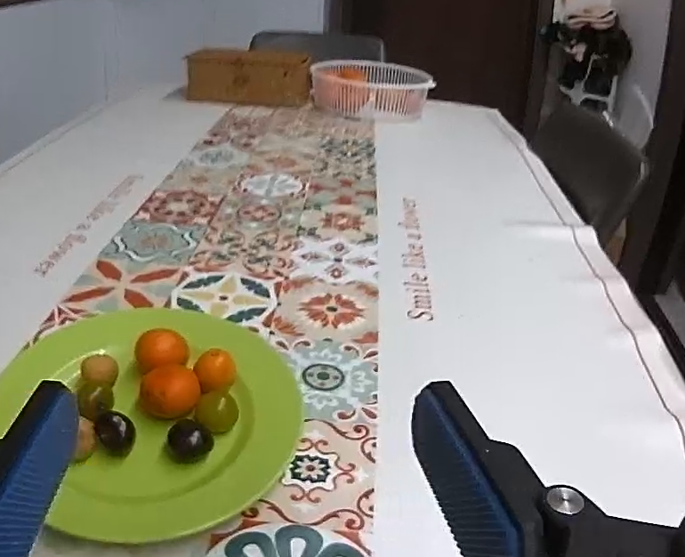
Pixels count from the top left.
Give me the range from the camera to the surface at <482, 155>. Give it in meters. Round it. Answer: 0.92 m or so.
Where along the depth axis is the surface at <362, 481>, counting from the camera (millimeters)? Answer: 336 mm, roughly.
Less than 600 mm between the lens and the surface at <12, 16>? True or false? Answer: False
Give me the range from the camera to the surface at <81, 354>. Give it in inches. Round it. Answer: 15 in, roughly.
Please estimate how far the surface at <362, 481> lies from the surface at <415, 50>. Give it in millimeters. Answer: roughly 2339 mm
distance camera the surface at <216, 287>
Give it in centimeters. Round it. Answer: Its depth is about 51 cm.
